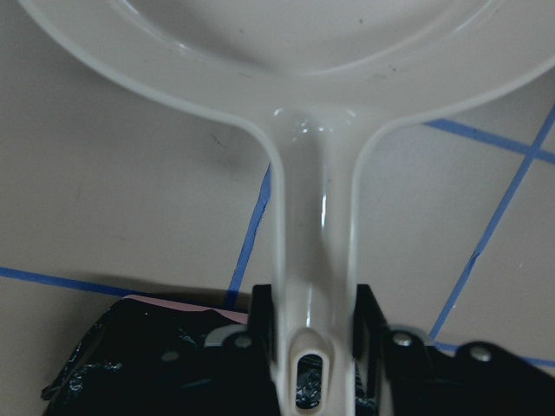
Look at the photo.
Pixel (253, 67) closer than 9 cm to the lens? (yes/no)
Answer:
No.
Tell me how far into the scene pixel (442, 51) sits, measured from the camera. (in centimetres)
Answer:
17.4 cm.
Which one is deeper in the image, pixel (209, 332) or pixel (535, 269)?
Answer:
Pixel (535, 269).
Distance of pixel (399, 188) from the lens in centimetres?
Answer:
38.9 cm.
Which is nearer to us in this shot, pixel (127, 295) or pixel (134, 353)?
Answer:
Pixel (134, 353).
